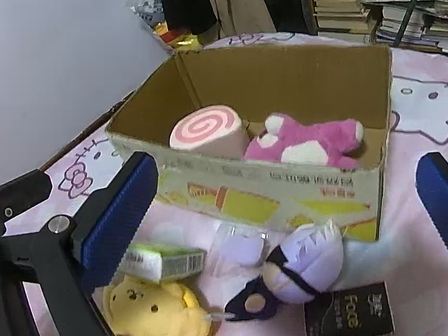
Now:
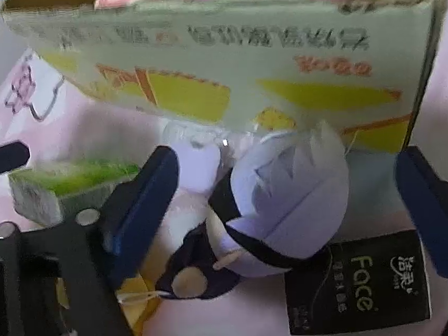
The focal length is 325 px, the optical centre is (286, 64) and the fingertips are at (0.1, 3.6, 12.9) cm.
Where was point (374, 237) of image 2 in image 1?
[357, 285]
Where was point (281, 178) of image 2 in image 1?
[310, 245]
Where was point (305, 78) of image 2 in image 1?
[322, 198]
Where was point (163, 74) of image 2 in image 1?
[240, 192]
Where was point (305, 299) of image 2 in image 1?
[317, 320]
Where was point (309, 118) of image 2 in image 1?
[322, 218]
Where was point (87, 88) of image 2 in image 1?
[161, 194]
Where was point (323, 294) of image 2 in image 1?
[327, 317]
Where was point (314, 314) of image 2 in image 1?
[323, 329]
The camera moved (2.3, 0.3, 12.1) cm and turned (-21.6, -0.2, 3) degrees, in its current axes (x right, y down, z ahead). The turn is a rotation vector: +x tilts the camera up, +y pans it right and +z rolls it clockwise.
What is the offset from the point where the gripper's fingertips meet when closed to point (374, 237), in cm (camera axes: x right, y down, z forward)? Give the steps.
In image 1: (357, 285)
Lens distortion: too large to triangulate
Depth by eye ≈ 12.7 cm
Right of the camera ≈ 3.9 cm
Down from the camera ≈ 7.8 cm
From the fingertips = (right, down, depth) − fingertips = (3.9, 7.8, 12.7) − (0.1, 3.6, 12.9) = (3.8, 4.2, -0.2) cm
Between the fingers? no
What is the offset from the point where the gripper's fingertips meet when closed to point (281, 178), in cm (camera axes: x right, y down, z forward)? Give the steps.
In image 1: (310, 245)
Lens distortion: too large to triangulate
Depth by eye ≈ 10.2 cm
Right of the camera = (x − centre x) × depth ÷ focal length = (281 − 286) × 10.2 ÷ 325 = -0.2 cm
Down from the camera = (y − centre y) × depth ÷ focal length = (178 − 64) × 10.2 ÷ 325 = 3.6 cm
From the fingertips = (right, down, depth) − fingertips = (-0.2, 3.6, 10.2) − (0.1, 3.6, 12.9) = (-0.3, 0.0, -2.7) cm
Between the fingers? maybe
